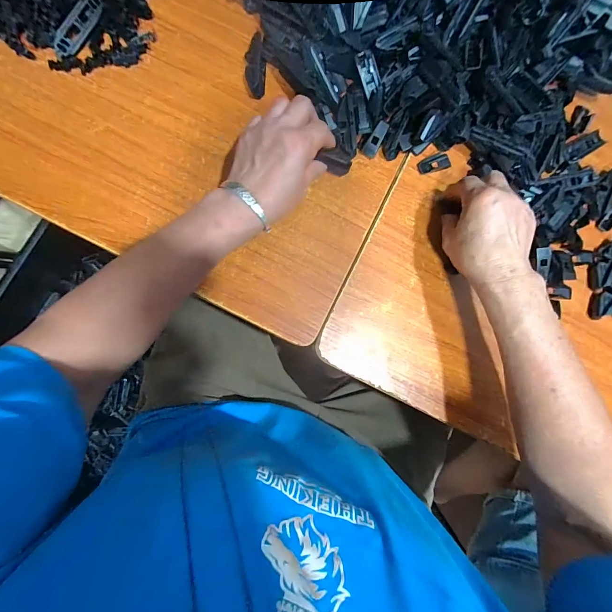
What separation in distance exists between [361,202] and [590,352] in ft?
1.13

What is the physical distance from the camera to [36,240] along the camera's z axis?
2.119 feet

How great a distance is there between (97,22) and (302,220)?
332mm

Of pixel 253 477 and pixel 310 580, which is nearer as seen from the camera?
pixel 310 580

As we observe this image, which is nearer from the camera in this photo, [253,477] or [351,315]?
[253,477]

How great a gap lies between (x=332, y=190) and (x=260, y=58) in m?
0.17

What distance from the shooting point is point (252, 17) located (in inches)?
16.03

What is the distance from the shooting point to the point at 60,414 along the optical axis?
213 mm

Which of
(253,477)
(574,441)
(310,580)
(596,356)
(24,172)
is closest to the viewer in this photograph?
(310,580)

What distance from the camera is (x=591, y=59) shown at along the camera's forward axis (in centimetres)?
40.4

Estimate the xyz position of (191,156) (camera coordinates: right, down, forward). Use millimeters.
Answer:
(-135, -176, 379)

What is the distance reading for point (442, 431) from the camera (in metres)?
0.47

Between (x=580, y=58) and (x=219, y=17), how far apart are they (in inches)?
17.96

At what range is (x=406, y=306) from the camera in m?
0.38

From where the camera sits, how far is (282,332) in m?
0.36

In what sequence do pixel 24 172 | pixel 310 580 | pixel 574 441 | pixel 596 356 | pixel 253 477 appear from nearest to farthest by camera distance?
pixel 310 580 < pixel 253 477 < pixel 574 441 < pixel 24 172 < pixel 596 356

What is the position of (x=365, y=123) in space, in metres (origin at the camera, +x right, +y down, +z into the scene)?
(0.069, -0.213, 0.376)

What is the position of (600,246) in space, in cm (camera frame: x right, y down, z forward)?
(38.1, -7.7, 41.9)

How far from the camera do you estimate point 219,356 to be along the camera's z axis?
0.43 meters

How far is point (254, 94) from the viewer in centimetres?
39.0

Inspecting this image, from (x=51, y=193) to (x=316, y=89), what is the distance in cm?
32.0

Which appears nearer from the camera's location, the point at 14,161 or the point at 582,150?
the point at 14,161

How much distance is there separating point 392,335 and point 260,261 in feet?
0.58
